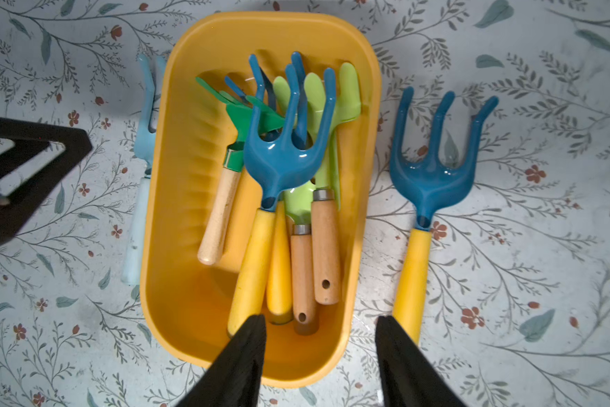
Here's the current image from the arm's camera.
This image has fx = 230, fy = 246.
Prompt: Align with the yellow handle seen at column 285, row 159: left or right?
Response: Left

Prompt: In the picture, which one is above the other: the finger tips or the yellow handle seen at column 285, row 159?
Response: The yellow handle seen at column 285, row 159

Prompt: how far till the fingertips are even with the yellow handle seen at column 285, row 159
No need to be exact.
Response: 13 cm

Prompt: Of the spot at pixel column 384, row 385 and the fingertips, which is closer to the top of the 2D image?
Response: The fingertips

